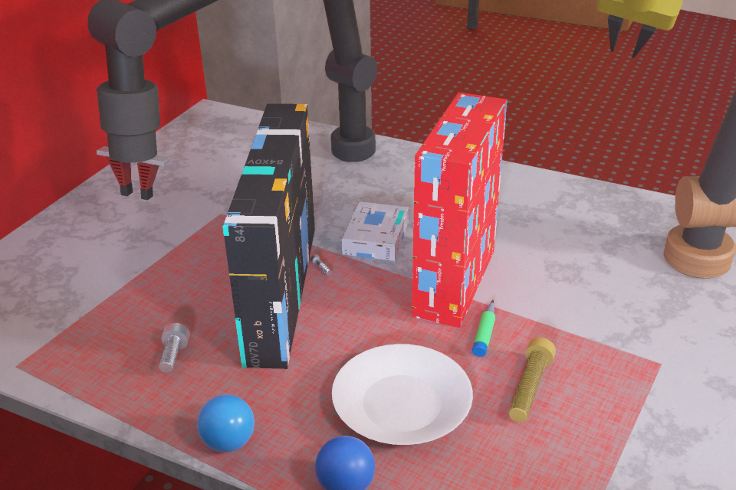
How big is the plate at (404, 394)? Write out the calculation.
Actual size ~ 14.7 cm
Edges: (332, 394), (472, 394)
Size in pixels = 472 - 332 = 140 px
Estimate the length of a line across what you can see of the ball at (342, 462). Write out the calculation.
Actual size ~ 5.5 cm
Edges: (315, 462), (374, 462)
Size in pixels = 374 - 315 = 59 px
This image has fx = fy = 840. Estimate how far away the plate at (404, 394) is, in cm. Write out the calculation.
Depth = focal length * actual size / size in pixels = 840 * 14.7 / 140 = 88.2 cm
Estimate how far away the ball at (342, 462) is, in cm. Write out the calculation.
Depth = focal length * actual size / size in pixels = 840 * 5.5 / 59 = 78.3 cm
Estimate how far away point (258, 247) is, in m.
0.854
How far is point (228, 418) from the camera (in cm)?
82.0
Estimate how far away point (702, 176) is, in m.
1.019
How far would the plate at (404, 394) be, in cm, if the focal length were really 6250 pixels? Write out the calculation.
Depth = focal length * actual size / size in pixels = 6250 * 14.7 / 140 = 656.2 cm
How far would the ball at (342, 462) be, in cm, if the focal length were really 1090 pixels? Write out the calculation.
Depth = focal length * actual size / size in pixels = 1090 * 5.5 / 59 = 101.6 cm
